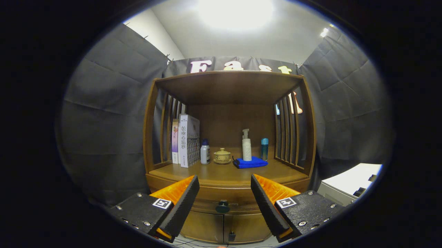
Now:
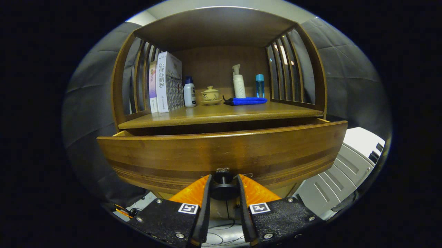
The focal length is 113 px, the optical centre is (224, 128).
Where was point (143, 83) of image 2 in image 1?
[167, 136]
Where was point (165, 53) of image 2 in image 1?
[187, 117]
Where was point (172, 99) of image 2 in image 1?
[191, 157]
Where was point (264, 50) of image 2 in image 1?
[272, 107]
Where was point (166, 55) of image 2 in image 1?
[187, 119]
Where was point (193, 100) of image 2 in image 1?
[208, 159]
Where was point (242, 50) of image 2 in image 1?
[252, 109]
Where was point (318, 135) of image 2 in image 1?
hidden
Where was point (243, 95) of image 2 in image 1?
[249, 157]
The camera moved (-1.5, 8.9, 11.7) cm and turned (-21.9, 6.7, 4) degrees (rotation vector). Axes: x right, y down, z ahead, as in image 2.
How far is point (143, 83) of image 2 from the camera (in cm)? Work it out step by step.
In image 1: (167, 136)
Lens distortion: too large to triangulate
Depth by eye ≈ 29.6 cm
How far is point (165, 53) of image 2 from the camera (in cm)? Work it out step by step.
In image 1: (187, 117)
Lens distortion: too large to triangulate
Depth by eye ≈ 25.6 cm
